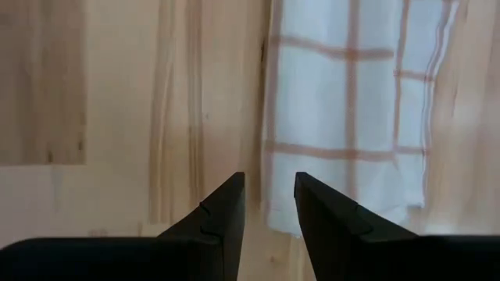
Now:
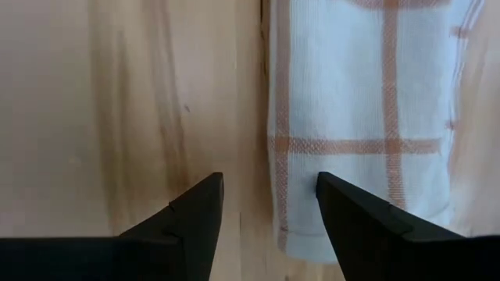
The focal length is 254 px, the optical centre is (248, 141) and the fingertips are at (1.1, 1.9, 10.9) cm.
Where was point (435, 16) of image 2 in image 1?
[382, 66]
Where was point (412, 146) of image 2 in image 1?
[365, 155]
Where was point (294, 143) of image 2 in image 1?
[278, 146]
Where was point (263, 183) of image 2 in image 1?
[255, 171]
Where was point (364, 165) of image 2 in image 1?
[329, 167]
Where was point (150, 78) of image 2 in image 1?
[186, 95]
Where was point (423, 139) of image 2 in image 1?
[374, 151]
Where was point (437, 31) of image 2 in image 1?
[384, 75]
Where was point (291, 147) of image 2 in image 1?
[277, 148]
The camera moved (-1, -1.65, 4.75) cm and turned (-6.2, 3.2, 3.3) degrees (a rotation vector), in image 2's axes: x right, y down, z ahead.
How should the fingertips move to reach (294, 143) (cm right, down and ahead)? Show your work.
Same point in image 1: (278, 146)
Lens distortion: small
Corrected for the turn = (278, 146) rotated by (6.2, -3.2, -3.3) degrees = (263, 117)
Disparity in x = 263 − 294 = -31 px
Pixels from centre = 263 − 248 = 15 px
Depth = (focal length × move right − pixels from centre × move ahead) ÷ disparity = (254 × (-1) − 15 × 4.75) ÷ (-31) = (-254 − 71.25) ÷ (-31) = -325.25 ÷ (-31) = 10.5 cm
Right of the camera = (x − centre x) × depth ÷ focal length = (294 − 248) × 10.5 ÷ 254 = 1.9 cm
Down from the camera = (y − centre y) × depth ÷ focal length = (143 − 141) × 10.5 ÷ 254 = 0.1 cm
Offset = (right, down, depth) − fingertips = (1.9, 0.1, 10.5) − (1.1, 1.9, 10.9) = (0.8, -1.8, -0.4) cm
Between the fingers? maybe
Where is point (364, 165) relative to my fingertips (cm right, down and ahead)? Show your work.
Same point in image 1: (329, 167)
Lens distortion: small
Corrected for the turn = (329, 167) rotated by (6.2, -3.2, -3.3) degrees = (314, 135)
Disparity in x = 314 − 364 = -50 px
Pixels from centre = 314 − 248 = 66 px
Depth = (focal length × move right − pixels from centre × move ahead) ÷ disparity = (254 × (-1) − 66 × 4.75) ÷ (-50) = (-254 − 313.5) ÷ (-50) = -567.5 ÷ (-50) = 11.3 cm
Right of the camera = (x − centre x) × depth ÷ focal length = (364 − 248) × 11.3 ÷ 254 = 5.2 cm
Down from the camera = (y − centre y) × depth ÷ focal length = (165 − 141) × 11.3 ÷ 254 = 1.1 cm
Offset = (right, down, depth) − fingertips = (5.2, 1.1, 11.3) − (1.1, 1.9, 10.9) = (4.1, -0.8, 0.4) cm
Between the fingers? maybe
